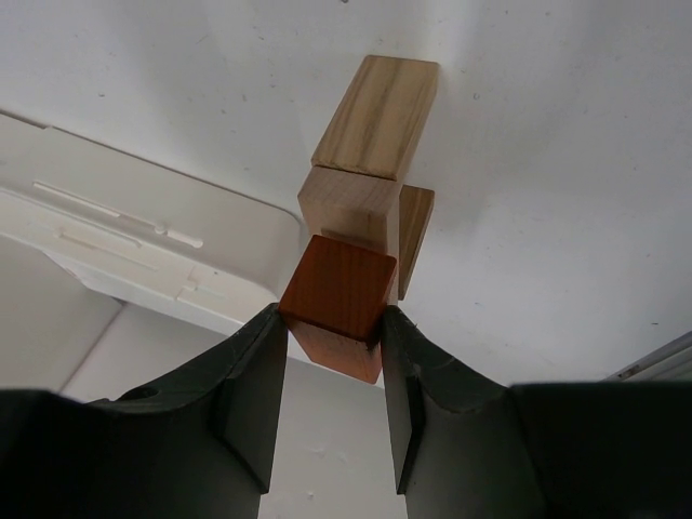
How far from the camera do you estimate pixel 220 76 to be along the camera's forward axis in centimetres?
20.2

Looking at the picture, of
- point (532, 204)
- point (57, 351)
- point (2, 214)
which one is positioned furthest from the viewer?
point (57, 351)

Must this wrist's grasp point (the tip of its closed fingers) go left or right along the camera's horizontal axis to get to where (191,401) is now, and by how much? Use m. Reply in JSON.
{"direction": "left", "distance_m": 0.019}

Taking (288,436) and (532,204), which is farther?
(288,436)

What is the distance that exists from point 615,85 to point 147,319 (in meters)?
0.809

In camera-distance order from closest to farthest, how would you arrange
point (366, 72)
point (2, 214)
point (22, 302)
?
1. point (366, 72)
2. point (2, 214)
3. point (22, 302)

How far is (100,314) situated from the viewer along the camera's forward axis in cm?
75.3

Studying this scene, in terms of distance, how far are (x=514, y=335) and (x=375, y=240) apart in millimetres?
232

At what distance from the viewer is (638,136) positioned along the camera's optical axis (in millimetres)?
156

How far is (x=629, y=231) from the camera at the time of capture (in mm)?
197

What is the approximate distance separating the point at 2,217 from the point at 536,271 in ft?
1.366

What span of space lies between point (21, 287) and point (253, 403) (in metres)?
0.658

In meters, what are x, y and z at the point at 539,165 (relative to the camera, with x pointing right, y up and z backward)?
(0.083, 0.043, -0.183)

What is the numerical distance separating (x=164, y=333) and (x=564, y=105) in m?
0.764

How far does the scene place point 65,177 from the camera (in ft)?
0.895

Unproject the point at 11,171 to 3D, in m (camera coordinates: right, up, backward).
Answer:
(-0.218, 0.061, -0.271)

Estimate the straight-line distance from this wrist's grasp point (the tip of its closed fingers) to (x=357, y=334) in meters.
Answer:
0.027

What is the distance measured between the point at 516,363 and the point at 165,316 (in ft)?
2.105

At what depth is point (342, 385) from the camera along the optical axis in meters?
0.700

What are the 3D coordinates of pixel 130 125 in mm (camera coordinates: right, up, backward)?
(-137, 88, -263)

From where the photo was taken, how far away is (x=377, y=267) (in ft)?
0.435

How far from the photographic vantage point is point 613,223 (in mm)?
196

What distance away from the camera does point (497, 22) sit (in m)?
0.139

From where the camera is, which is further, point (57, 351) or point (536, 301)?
point (57, 351)

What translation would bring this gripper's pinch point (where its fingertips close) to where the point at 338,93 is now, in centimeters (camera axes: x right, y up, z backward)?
(0.1, 9.2, -3.7)

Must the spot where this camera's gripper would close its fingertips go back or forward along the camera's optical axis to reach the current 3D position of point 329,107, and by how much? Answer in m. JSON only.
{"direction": "forward", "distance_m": 0.046}

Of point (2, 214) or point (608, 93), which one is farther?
point (2, 214)
